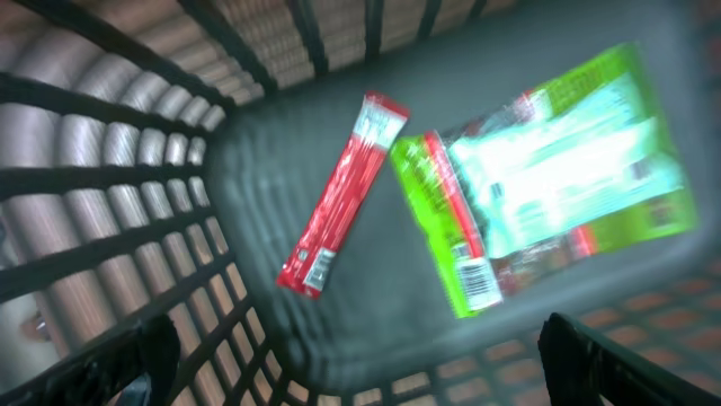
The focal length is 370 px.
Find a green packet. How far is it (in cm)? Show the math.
Position in the image: (546, 185)
Edge pixels: (424, 230), (667, 132)
Size in pixels = √((667 − 424)² + (230 − 132)²) = 262 px
Real size ≈ 17.5 cm
Distance = focal length × real size ÷ size in pixels = 370 × 17.5 ÷ 262 = 24.7 cm
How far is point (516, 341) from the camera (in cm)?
26.6
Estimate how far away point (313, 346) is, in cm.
28.4
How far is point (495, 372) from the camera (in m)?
0.25
